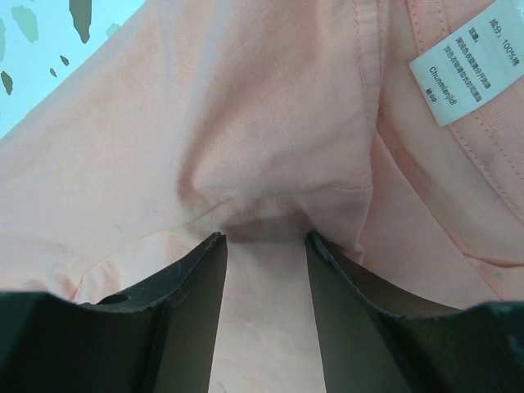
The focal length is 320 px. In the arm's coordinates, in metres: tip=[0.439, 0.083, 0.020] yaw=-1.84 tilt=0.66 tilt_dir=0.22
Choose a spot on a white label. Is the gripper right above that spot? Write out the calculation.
White label: at (473, 65)
Where the gripper would land: (271, 233)
Gap right in the image ≈ 0.074 m
Gap up in the image ≈ 0.073 m
Image right, in the arm's axes = (cos(yaw), sin(yaw)) = (cos(-1.84), sin(-1.84)) = (-0.266, -0.964)
Image up, in the arm's axes = (-sin(yaw), cos(yaw)) = (0.964, -0.266)
Move = gap right × image right + gap up × image up = 0.074 × (-0.266, -0.964) + 0.073 × (0.964, -0.266) = (0.051, -0.091) m
Goal = tip + move = (0.439, 0.083) + (0.051, -0.091) = (0.490, -0.008) m
Length of the move = √(0.051² + (-0.091)²) = 0.104 m
Lined up (within 0.02 m)? 0.104 ≥ 0.02, so no
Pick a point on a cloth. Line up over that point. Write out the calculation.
Cloth: at (266, 122)
Where the gripper would land: (271, 233)
Gap right in the image ≈ 0.000 m
Gap up in the image ≈ 0.053 m
Image right, in the arm's axes = (cos(yaw), sin(yaw)) = (cos(-1.84), sin(-1.84)) = (-0.266, -0.964)
Image up, in the arm's axes = (-sin(yaw), cos(yaw)) = (0.964, -0.266)
Move = gap right × image right + gap up × image up = 0.000 × (-0.266, -0.964) + 0.053 × (0.964, -0.266) = (0.051, -0.014) m
Goal = tip + move = (0.439, 0.083) + (0.051, -0.014) = (0.490, 0.069) m
Length of the move = √(0.051² + (-0.014)²) = 0.053 m
Lined up before moving (within 0.02 m)? 0.053 ≥ 0.02, so no
